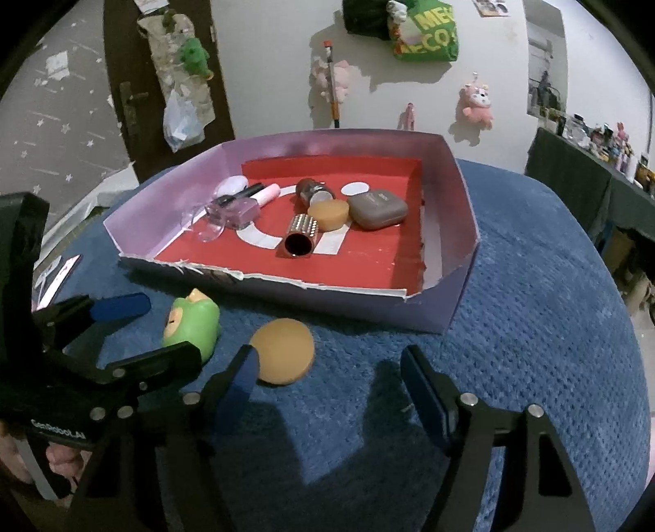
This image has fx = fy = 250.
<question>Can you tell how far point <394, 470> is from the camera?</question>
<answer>8.9 cm</answer>
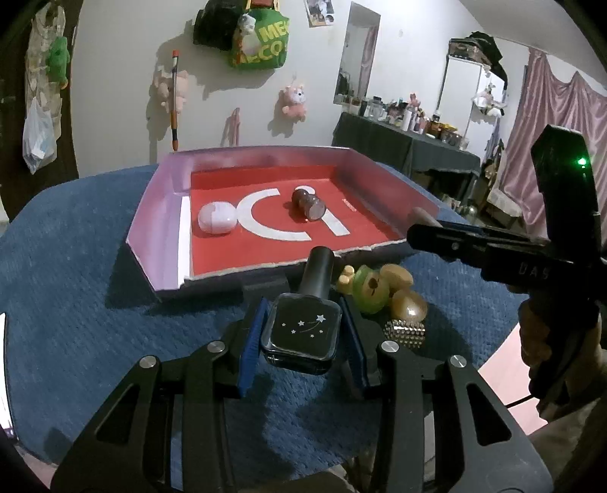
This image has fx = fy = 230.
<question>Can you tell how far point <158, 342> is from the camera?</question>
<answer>14.6 cm</answer>
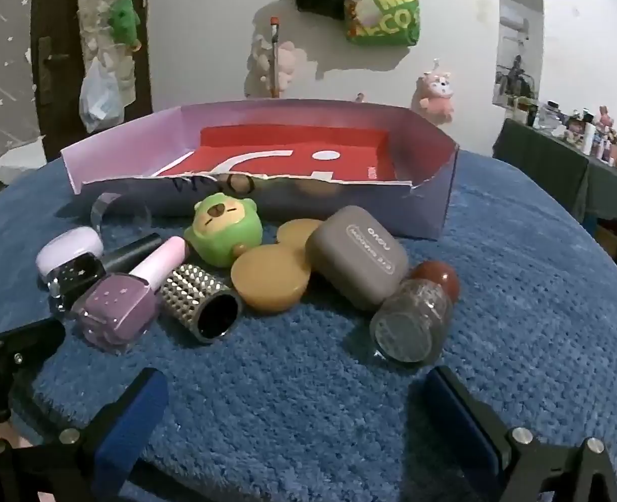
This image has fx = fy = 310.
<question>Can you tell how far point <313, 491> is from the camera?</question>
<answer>7.4 cm</answer>
